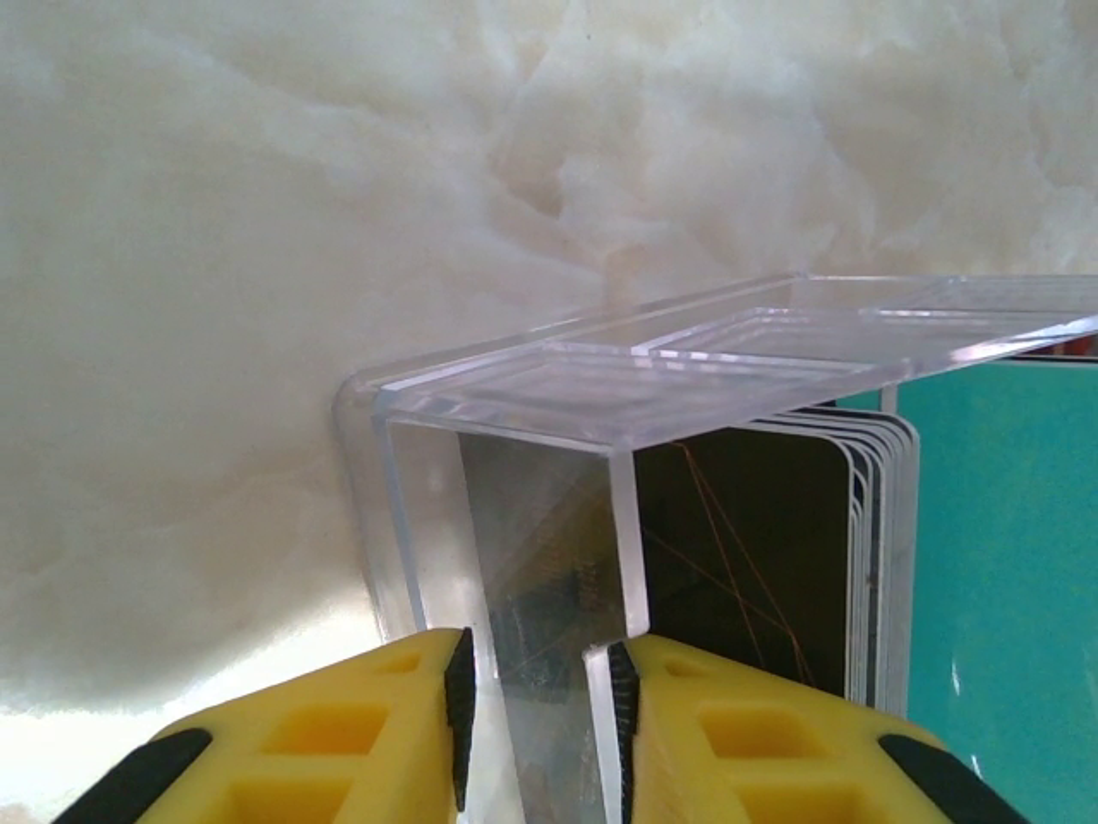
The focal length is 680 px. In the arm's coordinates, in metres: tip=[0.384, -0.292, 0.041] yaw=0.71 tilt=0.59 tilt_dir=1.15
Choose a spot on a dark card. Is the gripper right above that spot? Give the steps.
Dark card: at (755, 533)
Spot straight below the gripper: (531, 652)
Gap right in the image ≈ 0.013 m
Gap up in the image ≈ 0.024 m
Image right, in the arm's axes = (cos(yaw), sin(yaw)) = (cos(0.71), sin(0.71)) = (0.758, 0.652)
Image up, in the arm's axes = (-sin(yaw), cos(yaw)) = (-0.652, 0.758)
Move = gap right × image right + gap up × image up = 0.013 × (0.758, 0.652) + 0.024 × (-0.652, 0.758) = (-0.006, 0.027) m
New position = tip + move = (0.384, -0.292) + (-0.006, 0.027) = (0.378, -0.265) m
Length of the move = √((-0.006)² + 0.027²) = 0.028 m
Lined up (within 0.02 m)? 0.028 ≥ 0.02, so no
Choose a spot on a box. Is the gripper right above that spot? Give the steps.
Box: at (721, 364)
Spot straight below the gripper: (531, 652)
Gap right in the image ≈ 0.029 m
Gap up in the image ≈ 0.040 m
Image right, in the arm's axes = (cos(yaw), sin(yaw)) = (cos(0.71), sin(0.71)) = (0.758, 0.652)
Image up, in the arm's axes = (-sin(yaw), cos(yaw)) = (-0.652, 0.758)
Move = gap right × image right + gap up × image up = 0.029 × (0.758, 0.652) + 0.040 × (-0.652, 0.758) = (-0.004, 0.049) m
New position = tip + move = (0.384, -0.292) + (-0.004, 0.049) = (0.380, -0.243) m
Length of the move = √((-0.004)² + 0.049²) = 0.049 m
Lined up (within 0.02 m)? 0.049 ≥ 0.02, so no
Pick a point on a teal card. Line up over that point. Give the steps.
Teal card: at (1004, 567)
Spot straight below the gripper: (531, 652)
Gap right in the image ≈ 0.051 m
Gap up in the image ≈ 0.015 m
Image right, in the arm's axes = (cos(yaw), sin(yaw)) = (cos(0.71), sin(0.71)) = (0.758, 0.652)
Image up, in the arm's axes = (-sin(yaw), cos(yaw)) = (-0.652, 0.758)
Move = gap right × image right + gap up × image up = 0.051 × (0.758, 0.652) + 0.015 × (-0.652, 0.758) = (0.029, 0.045) m
New position = tip + move = (0.384, -0.292) + (0.029, 0.045) = (0.413, -0.247) m
Length of the move = √(0.029² + 0.045²) = 0.054 m
Lined up before the move (within 0.02 m)? 0.054 ≥ 0.02, so no
